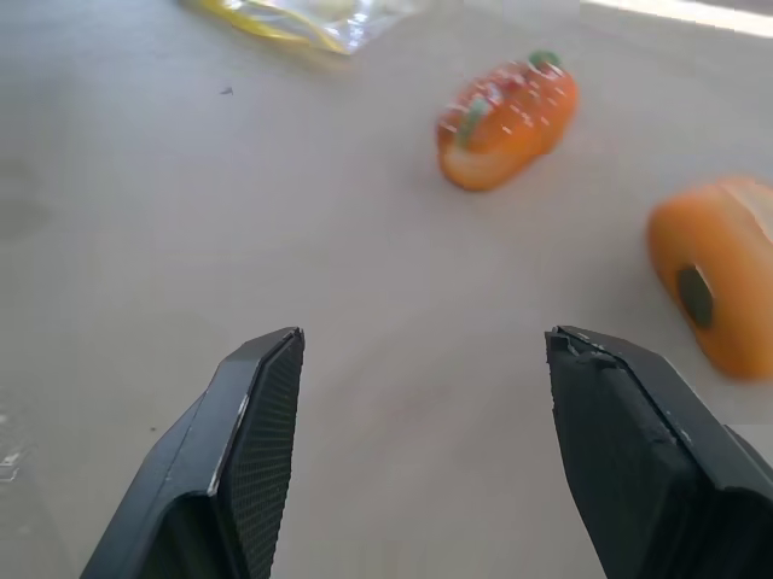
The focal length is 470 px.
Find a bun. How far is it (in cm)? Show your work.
Location: (713, 273)
Edges: (709, 185), (709, 360)
Size in the image = 360 - 185 = 175 px
Real size: about 6.3 cm
Depth = focal length * real size / size in the image = 470 * 6.3 / 175 = 16.9 cm
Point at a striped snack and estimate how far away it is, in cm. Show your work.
Location: (504, 117)
Edges: (439, 167), (571, 75)
Size in the image = sqrt((571 - 439)^2 + (167 - 75)^2) = 161 px
Real size: about 7.3 cm
Depth = focal length * real size / size in the image = 470 * 7.3 / 161 = 21.3 cm
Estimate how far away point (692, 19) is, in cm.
32.7
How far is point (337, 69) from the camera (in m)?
0.290
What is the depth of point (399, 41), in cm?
30.7
